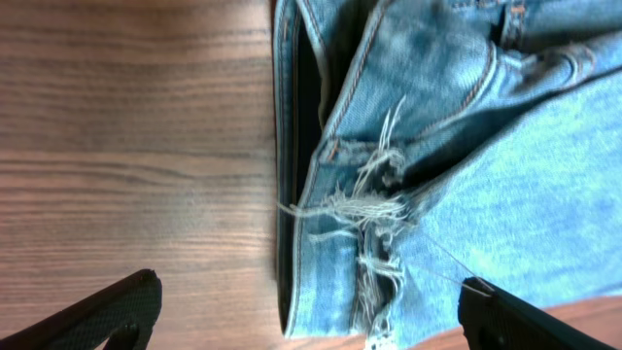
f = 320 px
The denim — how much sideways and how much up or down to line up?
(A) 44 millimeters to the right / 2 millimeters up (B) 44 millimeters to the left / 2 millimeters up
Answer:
A
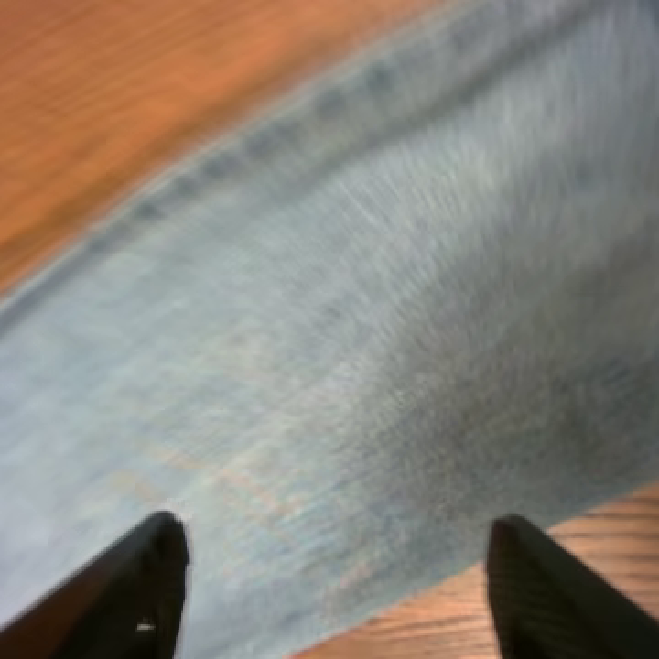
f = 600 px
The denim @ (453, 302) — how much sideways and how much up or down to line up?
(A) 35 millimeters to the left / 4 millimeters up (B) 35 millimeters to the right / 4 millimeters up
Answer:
B
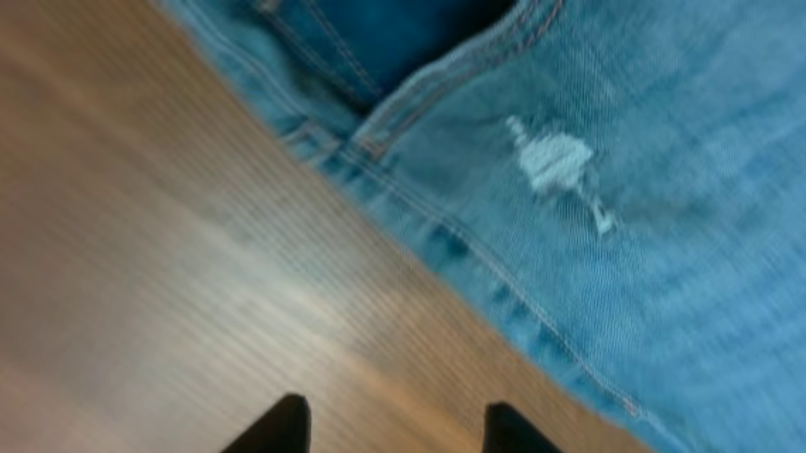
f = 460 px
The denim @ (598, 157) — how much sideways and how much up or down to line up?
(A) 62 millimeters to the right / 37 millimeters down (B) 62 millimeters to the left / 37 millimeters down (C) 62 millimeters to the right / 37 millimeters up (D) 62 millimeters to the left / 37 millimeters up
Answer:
C
